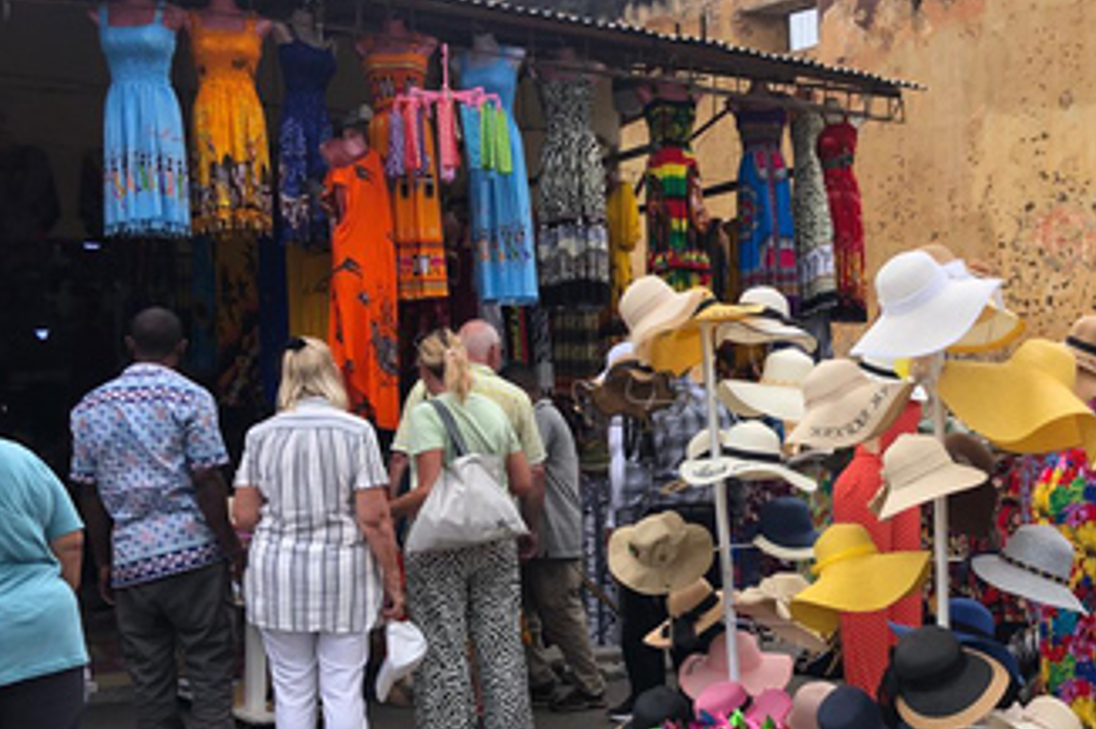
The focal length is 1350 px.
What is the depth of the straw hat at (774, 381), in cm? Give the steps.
Opposite edges: (719, 384), (803, 383)
True size ≈ 27.9 cm
Apparent size = sqrt((803 - 719)^2 + (384 - 383)^2) = 84 px
Depth = focal length * true size / apparent size = 1350 * 27.9 / 84 = 448.4 cm
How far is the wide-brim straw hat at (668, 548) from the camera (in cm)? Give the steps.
Opposite edges: (606, 551), (715, 551)
True size ≈ 35.6 cm
Apparent size = 715 - 606 = 109 px
Depth = focal length * true size / apparent size = 1350 * 35.6 / 109 = 440.9 cm
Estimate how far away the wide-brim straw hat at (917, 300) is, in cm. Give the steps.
Opposite edges: (924, 249), (879, 364)
True size ≈ 33.4 cm
Apparent size = sqrt((924 - 879)^2 + (364 - 249)^2) = 123 px
Depth = focal length * true size / apparent size = 1350 * 33.4 / 123 = 366.6 cm
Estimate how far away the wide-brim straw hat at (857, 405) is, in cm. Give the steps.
Opposite edges: (801, 390), (913, 390)
True size ≈ 31.2 cm
Apparent size = 913 - 801 = 112 px
Depth = focal length * true size / apparent size = 1350 * 31.2 / 112 = 376.1 cm
